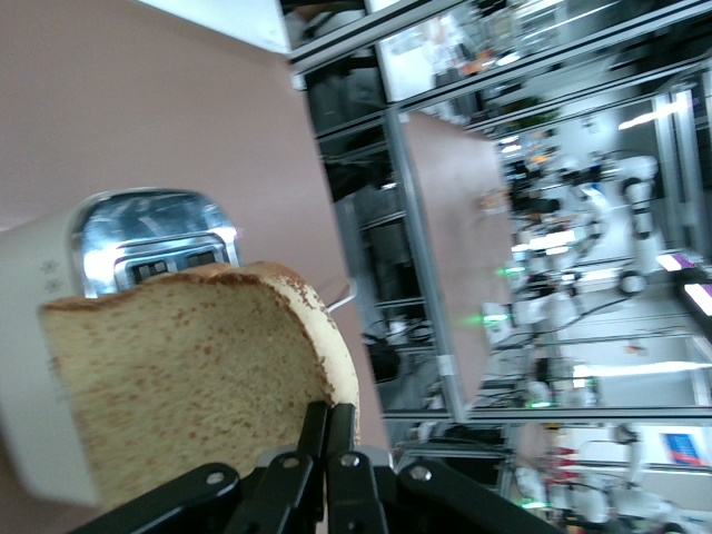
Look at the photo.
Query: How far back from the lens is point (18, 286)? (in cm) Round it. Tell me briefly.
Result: In this image, the depth of point (18, 286) is roughly 31 centimetres.
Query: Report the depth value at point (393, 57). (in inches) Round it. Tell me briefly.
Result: From the viewpoint of this photo, point (393, 57) is 60 inches away.
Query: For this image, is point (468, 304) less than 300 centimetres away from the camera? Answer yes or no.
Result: Yes
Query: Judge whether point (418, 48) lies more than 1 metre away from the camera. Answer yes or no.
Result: Yes
